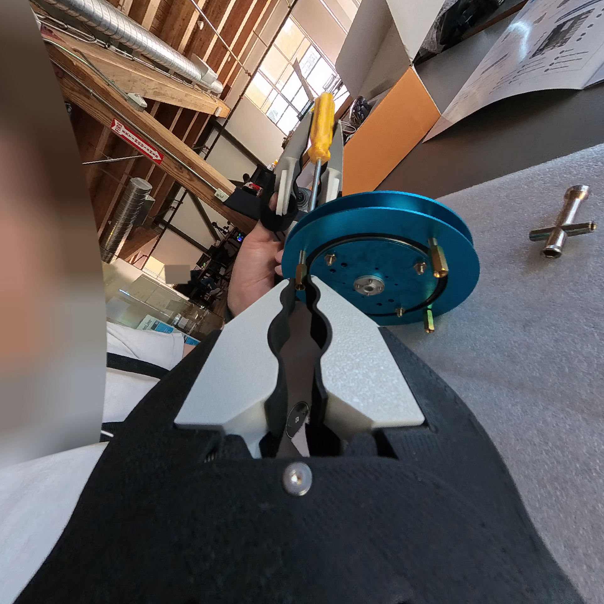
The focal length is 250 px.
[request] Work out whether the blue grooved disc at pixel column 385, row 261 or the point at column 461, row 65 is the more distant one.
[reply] point at column 461, row 65
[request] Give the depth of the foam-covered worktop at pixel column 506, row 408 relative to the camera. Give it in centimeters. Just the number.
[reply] 12.4
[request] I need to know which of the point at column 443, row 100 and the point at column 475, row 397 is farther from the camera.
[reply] point at column 443, row 100
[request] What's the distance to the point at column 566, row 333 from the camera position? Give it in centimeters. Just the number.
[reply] 12.3
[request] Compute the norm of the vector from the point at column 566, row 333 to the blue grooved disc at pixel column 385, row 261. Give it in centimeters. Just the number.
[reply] 9.1
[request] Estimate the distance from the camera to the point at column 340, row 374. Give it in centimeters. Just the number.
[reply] 7.7
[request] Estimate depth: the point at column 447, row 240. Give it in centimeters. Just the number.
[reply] 13.0
